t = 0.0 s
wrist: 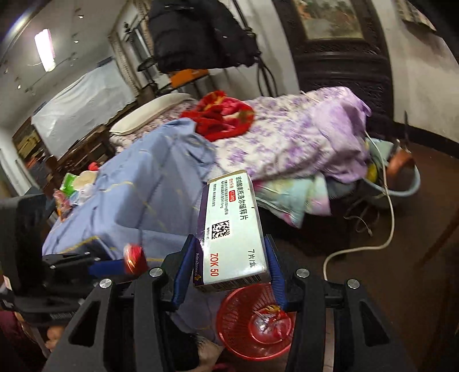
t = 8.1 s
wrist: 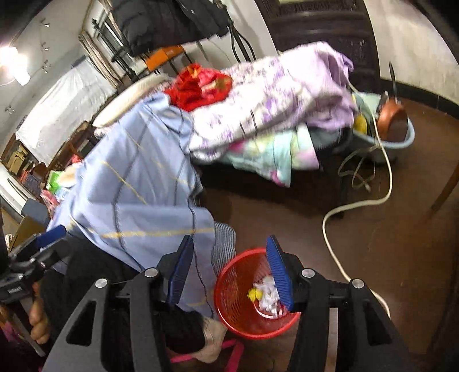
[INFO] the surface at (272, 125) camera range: 36 centimeters.
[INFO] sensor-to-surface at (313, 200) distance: 58 centimeters.
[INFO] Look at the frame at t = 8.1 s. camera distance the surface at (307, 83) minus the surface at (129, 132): -12 centimeters.
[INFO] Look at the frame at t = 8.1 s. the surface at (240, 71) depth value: 78 centimeters.
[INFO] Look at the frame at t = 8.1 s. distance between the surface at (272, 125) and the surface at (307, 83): 13 centimeters.
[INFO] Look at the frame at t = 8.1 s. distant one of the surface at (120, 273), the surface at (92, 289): The surface at (120, 273).
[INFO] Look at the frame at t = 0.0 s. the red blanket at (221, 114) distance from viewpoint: 85 centimeters.
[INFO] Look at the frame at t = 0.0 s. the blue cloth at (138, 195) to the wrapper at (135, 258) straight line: 19 centimeters.
